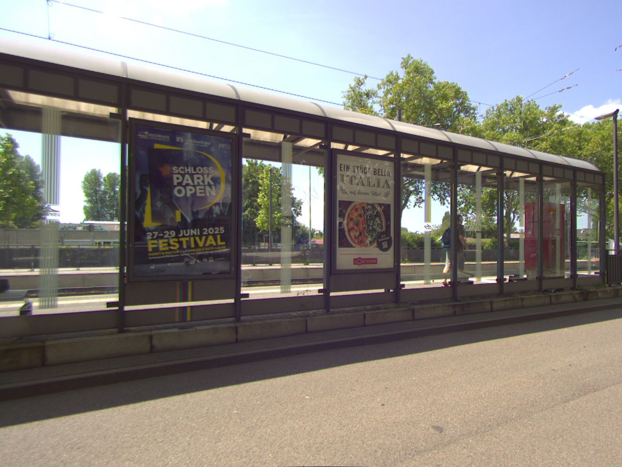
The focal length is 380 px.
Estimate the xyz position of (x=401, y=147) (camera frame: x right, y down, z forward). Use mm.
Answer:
(1548, -1410, 6503)

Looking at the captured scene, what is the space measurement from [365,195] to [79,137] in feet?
14.4

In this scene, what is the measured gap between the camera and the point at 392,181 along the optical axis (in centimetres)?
633

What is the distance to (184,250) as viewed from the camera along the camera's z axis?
4.83 meters

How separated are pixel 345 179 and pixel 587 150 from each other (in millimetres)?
53177

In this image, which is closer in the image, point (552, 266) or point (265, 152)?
point (265, 152)

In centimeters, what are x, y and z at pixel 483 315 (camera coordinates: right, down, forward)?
(310, 140, 673)

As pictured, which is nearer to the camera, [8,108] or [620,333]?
[8,108]

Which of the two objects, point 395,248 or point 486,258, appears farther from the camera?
point 486,258

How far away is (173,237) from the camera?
4.77 meters

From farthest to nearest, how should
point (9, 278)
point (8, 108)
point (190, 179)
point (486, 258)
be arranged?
point (486, 258) > point (9, 278) > point (8, 108) > point (190, 179)

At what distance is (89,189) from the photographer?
4.43 m

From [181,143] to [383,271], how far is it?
140 inches

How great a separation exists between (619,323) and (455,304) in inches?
120

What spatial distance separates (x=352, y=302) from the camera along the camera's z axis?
603cm

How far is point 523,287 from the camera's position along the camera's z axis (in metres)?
8.13

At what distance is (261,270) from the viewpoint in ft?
50.1

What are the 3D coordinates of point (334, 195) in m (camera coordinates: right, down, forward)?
(0.37, -0.56, 5.92)

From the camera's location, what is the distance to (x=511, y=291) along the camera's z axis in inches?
311

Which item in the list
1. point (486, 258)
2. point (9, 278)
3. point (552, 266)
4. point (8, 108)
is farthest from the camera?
point (486, 258)

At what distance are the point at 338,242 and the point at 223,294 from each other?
1897 millimetres

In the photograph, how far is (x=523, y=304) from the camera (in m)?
7.74

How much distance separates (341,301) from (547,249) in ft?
18.8
